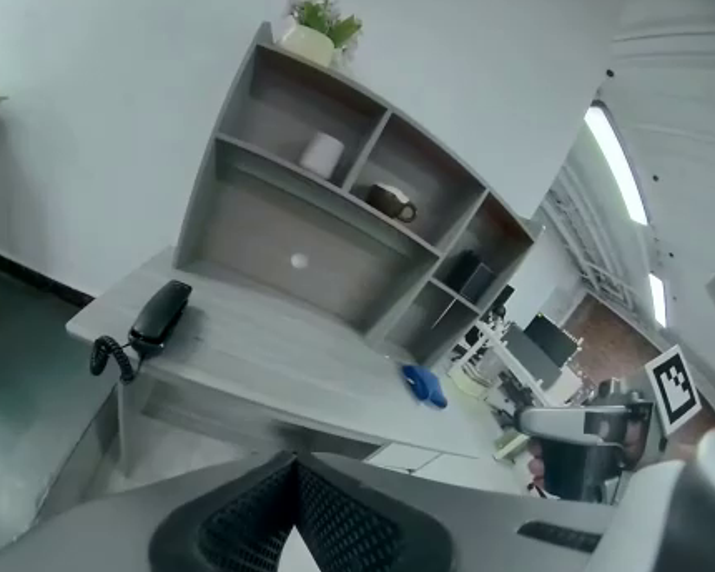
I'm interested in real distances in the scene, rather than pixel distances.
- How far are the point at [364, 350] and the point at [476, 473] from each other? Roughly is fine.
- Approx. 187 cm.
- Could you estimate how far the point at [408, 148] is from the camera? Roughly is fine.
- Approx. 67 cm.
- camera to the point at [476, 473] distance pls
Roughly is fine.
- Approx. 169 cm.
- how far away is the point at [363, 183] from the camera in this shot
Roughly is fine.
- Approx. 69 cm.
